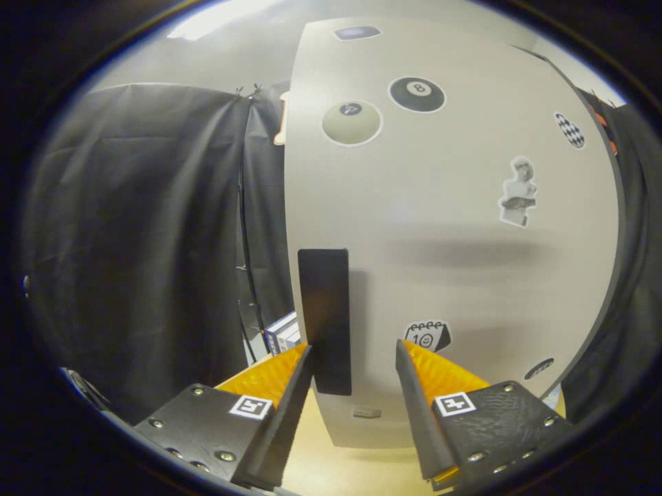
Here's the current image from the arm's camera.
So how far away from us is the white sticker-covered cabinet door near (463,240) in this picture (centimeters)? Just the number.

11.9

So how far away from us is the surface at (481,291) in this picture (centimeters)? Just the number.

11.9

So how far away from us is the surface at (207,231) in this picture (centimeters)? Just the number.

69.9

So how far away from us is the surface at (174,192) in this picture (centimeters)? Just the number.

57.2

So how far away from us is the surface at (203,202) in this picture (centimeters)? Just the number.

67.0

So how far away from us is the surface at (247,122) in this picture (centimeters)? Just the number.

76.6

